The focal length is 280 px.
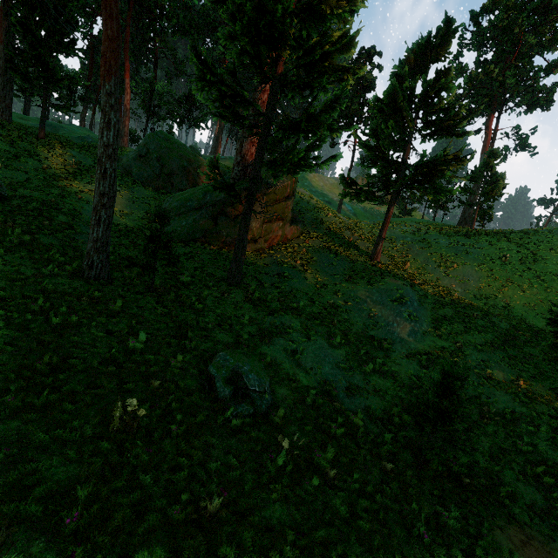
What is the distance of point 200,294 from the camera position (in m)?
13.0

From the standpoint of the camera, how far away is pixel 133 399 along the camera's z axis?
5.88 m

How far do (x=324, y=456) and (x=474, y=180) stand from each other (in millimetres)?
35411

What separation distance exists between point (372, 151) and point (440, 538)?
835 inches

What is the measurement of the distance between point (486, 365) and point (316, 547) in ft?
39.2

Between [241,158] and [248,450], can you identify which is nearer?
[248,450]

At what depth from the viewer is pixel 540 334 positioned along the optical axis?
17078mm

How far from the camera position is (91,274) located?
1105cm

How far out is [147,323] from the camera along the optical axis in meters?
9.50

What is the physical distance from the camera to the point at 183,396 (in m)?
7.20

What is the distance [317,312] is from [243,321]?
4310mm

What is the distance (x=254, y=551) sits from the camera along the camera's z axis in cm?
481

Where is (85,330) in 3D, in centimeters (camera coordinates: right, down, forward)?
(-567, 149, 815)

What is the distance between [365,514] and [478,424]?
740 centimetres

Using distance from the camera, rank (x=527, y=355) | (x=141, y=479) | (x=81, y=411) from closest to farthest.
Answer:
1. (x=141, y=479)
2. (x=81, y=411)
3. (x=527, y=355)

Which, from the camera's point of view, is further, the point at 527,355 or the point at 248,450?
the point at 527,355

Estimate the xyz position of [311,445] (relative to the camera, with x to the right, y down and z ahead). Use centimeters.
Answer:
(87, 440, 740)

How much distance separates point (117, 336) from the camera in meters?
8.35

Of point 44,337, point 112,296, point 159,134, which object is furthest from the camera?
point 159,134

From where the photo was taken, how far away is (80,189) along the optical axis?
19312mm

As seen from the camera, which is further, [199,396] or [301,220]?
[301,220]

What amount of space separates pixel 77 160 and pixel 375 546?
1122 inches

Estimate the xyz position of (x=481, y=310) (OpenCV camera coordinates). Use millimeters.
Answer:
(12931, 2030, 17797)
